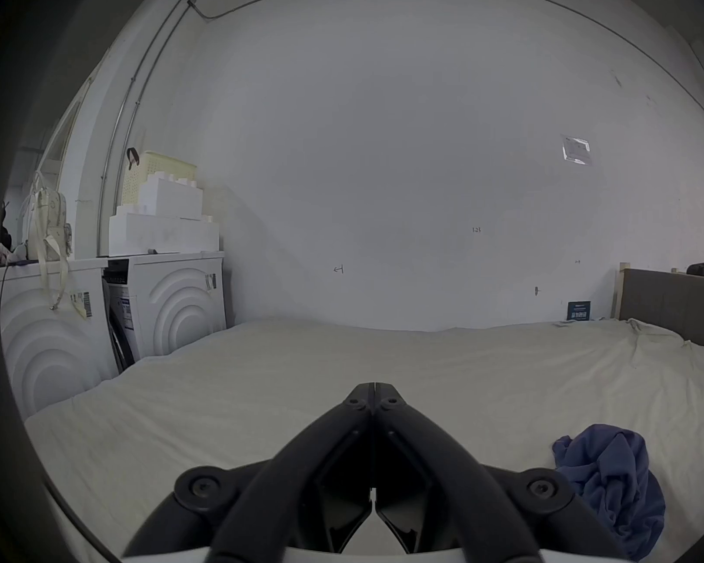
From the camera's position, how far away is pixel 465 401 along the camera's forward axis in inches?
18.70

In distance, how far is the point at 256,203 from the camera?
122.1 cm

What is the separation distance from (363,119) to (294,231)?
2.189 feet

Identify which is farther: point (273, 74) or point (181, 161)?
point (273, 74)

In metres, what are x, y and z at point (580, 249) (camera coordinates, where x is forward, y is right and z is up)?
(0.911, 1.191, 0.167)

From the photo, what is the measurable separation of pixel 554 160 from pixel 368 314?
4.203 ft

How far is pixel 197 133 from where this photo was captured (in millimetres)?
1268

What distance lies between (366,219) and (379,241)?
0.119 metres

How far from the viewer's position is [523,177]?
943 mm

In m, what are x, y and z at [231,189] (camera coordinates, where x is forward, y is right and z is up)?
(1.246, -0.692, 0.514)

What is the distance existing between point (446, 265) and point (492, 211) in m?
0.344

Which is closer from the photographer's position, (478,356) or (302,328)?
(478,356)

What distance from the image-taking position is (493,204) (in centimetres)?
99.2

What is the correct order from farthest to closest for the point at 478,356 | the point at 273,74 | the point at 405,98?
the point at 273,74 → the point at 405,98 → the point at 478,356

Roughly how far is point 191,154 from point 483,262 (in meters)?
1.867

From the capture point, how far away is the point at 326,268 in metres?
1.179

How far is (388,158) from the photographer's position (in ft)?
3.489

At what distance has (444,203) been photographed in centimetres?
104.0

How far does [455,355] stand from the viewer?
2.422 ft

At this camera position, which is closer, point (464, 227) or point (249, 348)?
point (249, 348)

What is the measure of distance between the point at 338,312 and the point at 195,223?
0.822 metres

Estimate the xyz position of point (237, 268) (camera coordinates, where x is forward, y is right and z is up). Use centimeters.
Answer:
(128.2, -63.6, 7.0)

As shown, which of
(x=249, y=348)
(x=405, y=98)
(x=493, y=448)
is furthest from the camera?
(x=405, y=98)
